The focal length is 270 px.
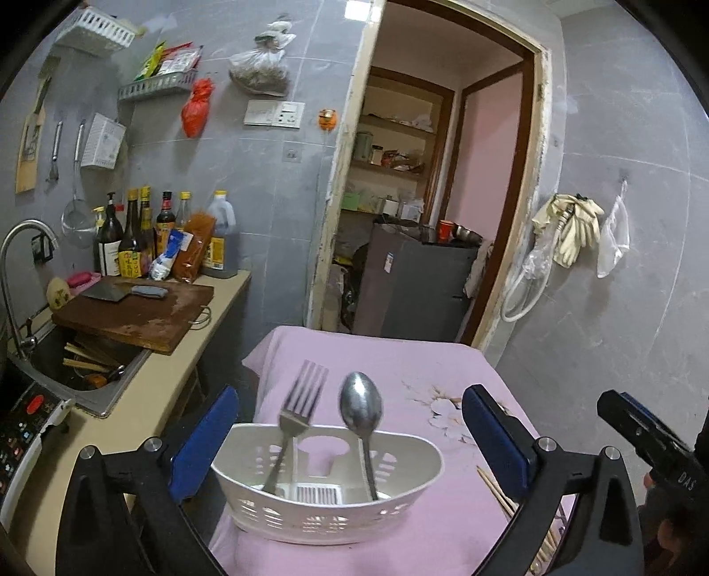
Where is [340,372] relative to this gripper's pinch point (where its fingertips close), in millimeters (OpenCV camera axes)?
(-17, 78, 345)

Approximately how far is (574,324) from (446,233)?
845 millimetres

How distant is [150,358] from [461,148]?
6.896 ft

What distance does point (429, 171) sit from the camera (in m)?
1.914

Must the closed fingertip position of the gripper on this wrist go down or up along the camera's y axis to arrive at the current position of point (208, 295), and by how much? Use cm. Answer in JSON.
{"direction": "up", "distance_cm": 6.7}

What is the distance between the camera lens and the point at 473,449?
35.0 centimetres

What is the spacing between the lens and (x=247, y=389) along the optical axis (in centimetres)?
102.5

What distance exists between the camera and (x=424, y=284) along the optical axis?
1.333 m

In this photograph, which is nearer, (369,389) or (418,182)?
(369,389)

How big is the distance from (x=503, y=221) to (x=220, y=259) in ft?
3.470

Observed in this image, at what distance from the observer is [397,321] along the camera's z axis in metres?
1.401

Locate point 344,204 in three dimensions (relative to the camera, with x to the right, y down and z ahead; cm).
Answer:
(-3.8, -75.5, 188.2)

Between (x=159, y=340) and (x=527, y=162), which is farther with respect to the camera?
(x=527, y=162)

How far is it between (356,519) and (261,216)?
0.793 metres

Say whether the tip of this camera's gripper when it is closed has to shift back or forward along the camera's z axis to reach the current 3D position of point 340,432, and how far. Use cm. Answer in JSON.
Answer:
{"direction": "forward", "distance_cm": 9.0}

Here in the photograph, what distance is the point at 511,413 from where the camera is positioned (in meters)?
0.436

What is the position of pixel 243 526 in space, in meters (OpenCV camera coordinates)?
(-0.107, 0.219, 0.193)

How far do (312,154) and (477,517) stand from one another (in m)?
0.895

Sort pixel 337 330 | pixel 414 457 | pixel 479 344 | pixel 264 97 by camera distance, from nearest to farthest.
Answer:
pixel 414 457
pixel 264 97
pixel 479 344
pixel 337 330

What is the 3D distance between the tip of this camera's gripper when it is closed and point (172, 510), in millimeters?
100

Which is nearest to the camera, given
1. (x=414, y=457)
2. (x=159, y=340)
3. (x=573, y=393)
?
(x=414, y=457)

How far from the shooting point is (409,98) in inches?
67.06

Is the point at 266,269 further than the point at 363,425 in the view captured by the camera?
Yes

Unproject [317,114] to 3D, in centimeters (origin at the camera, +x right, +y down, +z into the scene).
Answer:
(-9.4, -56.8, 64.9)

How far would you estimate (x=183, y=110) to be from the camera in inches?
20.41

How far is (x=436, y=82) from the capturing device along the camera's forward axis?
1.520 meters

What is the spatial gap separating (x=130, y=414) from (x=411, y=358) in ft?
1.728
